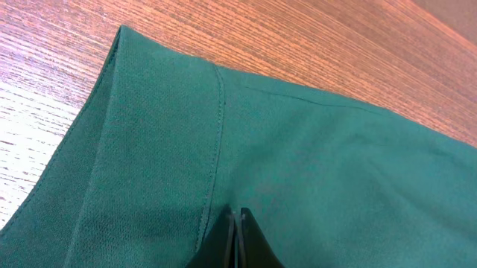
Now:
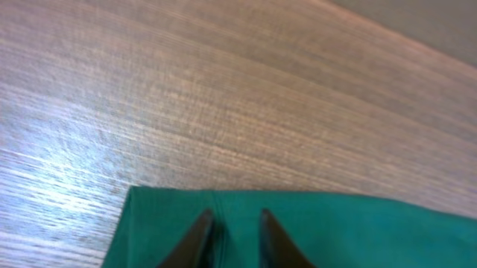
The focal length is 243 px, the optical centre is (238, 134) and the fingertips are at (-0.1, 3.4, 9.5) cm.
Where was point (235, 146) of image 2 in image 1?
[211, 30]
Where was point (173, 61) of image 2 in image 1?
out of view
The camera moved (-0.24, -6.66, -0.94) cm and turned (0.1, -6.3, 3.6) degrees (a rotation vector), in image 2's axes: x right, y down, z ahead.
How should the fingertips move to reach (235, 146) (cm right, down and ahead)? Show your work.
Match in image 1: (211, 30)
Lens distortion: small
Without the rotation = (211, 30) rotated by (-0.1, 6.3, -3.6) degrees = (231, 32)
Parallax in y = 32 - 146 = -114 px
Pixels from centre = 32 - 134 = -102 px
Depth = (focal length × move down - pixels from centre × move ahead) / parallax = (243 × (-6.66) - (-102) × (-0.94)) / (-114) = (-1618.38 - 95.88) / (-114) = -1714.26 / (-114) = 15.0 cm
Right of the camera = (x - centre x) × depth / focal length = (235 - 238) × 15.0 / 243 = -0.2 cm
Down from the camera = (y - centre y) × depth / focal length = (146 - 134) × 15.0 / 243 = 0.7 cm
Offset = (right, down, depth) - fingertips = (-0.2, 0.7, 15.0) - (-0.1, 3.4, 9.5) = (-0.1, -2.7, 5.5) cm
Is that point where the fingertips would close? no
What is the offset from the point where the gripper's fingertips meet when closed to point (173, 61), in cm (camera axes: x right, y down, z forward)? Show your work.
Match in image 1: out of view, so can't triangulate
Estimated depth ≈ 16.2 cm
Right of the camera = (x - centre x) × depth / focal length = (173 - 238) × 16.2 / 243 = -4.3 cm
Down from the camera = (y - centre y) × depth / focal length = (61 - 134) × 16.2 / 243 = -4.9 cm
Offset = (right, down, depth) - fingertips = (-4.3, -4.9, 16.2) - (-0.1, 3.4, 9.5) = (-4.2, -8.3, 6.7) cm
Is that point where the fingertips would close? no
